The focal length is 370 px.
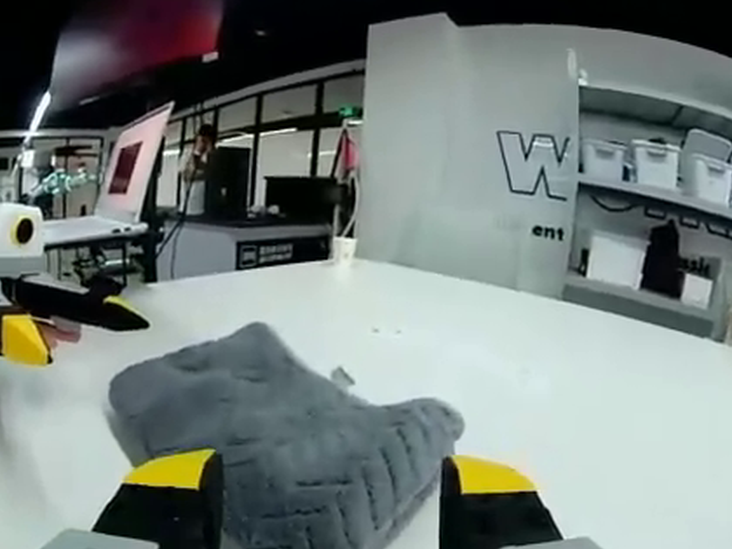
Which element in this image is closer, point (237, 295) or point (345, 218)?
point (237, 295)

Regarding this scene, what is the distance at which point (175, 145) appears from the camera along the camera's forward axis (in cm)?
492.6

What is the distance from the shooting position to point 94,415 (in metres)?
0.238

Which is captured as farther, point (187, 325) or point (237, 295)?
point (237, 295)

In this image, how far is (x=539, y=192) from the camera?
237.3 cm

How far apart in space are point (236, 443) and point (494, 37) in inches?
121.63

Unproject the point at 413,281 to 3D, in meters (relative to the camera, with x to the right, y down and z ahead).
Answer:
(0.126, 0.018, 0.956)

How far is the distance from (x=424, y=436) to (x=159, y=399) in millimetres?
178

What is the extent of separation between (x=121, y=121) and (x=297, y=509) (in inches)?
246.04

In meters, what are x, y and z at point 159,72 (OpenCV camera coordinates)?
(-0.362, -0.379, 0.518)

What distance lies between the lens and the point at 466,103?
252.3cm

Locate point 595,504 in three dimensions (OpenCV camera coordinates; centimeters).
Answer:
(18.2, 16.9, 19.8)

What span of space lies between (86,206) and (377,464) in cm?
583.7

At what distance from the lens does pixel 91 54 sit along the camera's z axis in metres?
0.538

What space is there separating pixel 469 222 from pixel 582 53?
2125 mm

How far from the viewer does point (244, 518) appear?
0.447 feet

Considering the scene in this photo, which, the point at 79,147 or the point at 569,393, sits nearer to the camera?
the point at 569,393

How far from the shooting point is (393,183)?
2.711 meters

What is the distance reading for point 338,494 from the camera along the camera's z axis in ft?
0.479

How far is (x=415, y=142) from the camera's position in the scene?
2.602m

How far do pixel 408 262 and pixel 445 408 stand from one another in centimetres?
105.8

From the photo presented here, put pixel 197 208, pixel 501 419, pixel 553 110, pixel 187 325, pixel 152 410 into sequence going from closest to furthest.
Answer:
pixel 152 410, pixel 501 419, pixel 187 325, pixel 553 110, pixel 197 208

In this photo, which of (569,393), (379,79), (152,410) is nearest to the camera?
(152,410)
